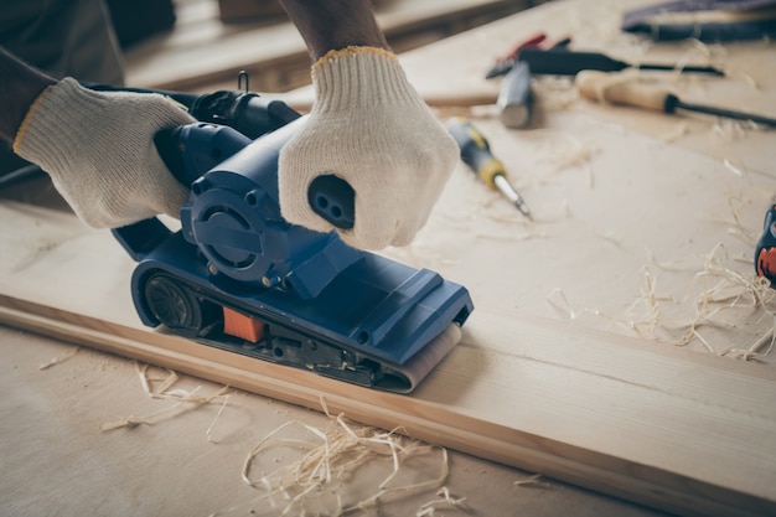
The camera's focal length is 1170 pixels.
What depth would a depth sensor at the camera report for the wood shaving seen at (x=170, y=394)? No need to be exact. 984 millimetres.
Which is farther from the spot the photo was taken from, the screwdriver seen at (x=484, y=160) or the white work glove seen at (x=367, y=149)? The screwdriver.
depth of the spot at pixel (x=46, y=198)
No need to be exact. 1326 millimetres.
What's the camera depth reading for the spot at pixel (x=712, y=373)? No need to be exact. 890 millimetres.
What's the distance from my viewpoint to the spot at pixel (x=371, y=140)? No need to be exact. 845 millimetres.
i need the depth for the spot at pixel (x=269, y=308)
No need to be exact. 924 millimetres.
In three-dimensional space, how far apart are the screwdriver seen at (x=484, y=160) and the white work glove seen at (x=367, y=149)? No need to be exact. 401 millimetres.
